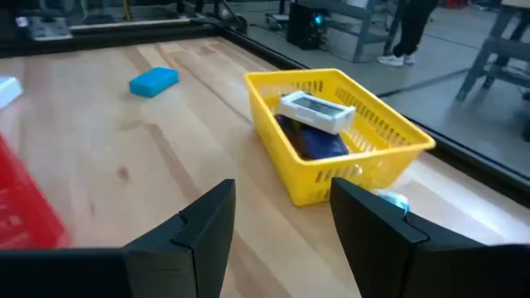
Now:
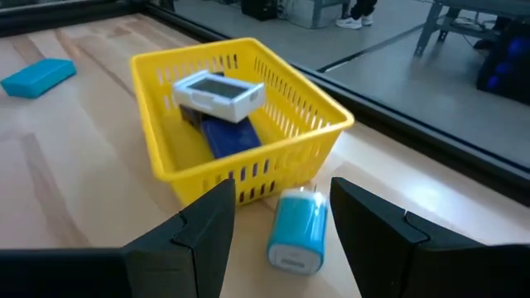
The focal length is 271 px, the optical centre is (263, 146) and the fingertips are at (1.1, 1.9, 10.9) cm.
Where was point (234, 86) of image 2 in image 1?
[331, 106]
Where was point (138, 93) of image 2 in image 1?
[254, 102]
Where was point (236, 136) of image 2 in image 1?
[329, 145]
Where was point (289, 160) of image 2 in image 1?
[372, 168]
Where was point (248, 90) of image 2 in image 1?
[344, 111]
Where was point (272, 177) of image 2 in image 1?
[358, 180]
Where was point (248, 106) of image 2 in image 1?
[343, 123]
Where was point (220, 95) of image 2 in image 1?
[320, 112]
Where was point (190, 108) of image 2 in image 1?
[293, 119]
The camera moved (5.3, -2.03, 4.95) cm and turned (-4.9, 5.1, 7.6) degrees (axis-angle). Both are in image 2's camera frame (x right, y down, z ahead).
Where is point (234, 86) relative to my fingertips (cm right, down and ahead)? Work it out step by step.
Match in image 1: (331, 106)
Lens distortion: small
Corrected for the turn = (331, 106) rotated by (4.9, -5.1, -7.6) degrees = (299, 76)
Disparity in x = 299 - 234 = 65 px
Pixels from centre = 299 - 263 = 36 px
Depth = (focal length * move right - pixels from centre * move ahead) / disparity = (271 * 5.3 - 36 * 4.95) / 65 = (1436.3 - 178.2) / 65 = 1258.1 / 65 = 19.4 cm
Right of the camera = (x - centre x) * depth / focal length = (234 - 263) * 19.4 / 271 = -2.1 cm
Down from the camera = (y - centre y) * depth / focal length = (86 - 146) * 19.4 / 271 = -4.3 cm
From the fingertips = (right, down, depth) - fingertips = (-2.1, -4.3, 19.4) - (1.1, 1.9, 10.9) = (-3.2, -6.2, 8.5) cm
Between the fingers? no
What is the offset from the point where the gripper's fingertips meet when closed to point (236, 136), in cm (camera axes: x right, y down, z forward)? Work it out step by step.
Match in image 1: (329, 145)
Lens distortion: small
Corrected for the turn = (329, 145) rotated by (4.9, -5.1, -7.6) degrees = (302, 115)
Disparity in x = 302 - 236 = 66 px
Pixels from centre = 302 - 263 = 39 px
Depth = (focal length * move right - pixels from centre * move ahead) / disparity = (271 * 5.3 - 39 * 4.95) / 66 = (1436.3 - 193.05) / 66 = 1243.25 / 66 = 18.8 cm
Right of the camera = (x - centre x) * depth / focal length = (236 - 263) * 18.8 / 271 = -1.9 cm
Down from the camera = (y - centre y) * depth / focal length = (136 - 146) * 18.8 / 271 = -0.7 cm
From the fingertips = (right, down, depth) - fingertips = (-1.9, -0.7, 18.8) - (1.1, 1.9, 10.9) = (-3.0, -2.6, 7.9) cm
Between the fingers? no
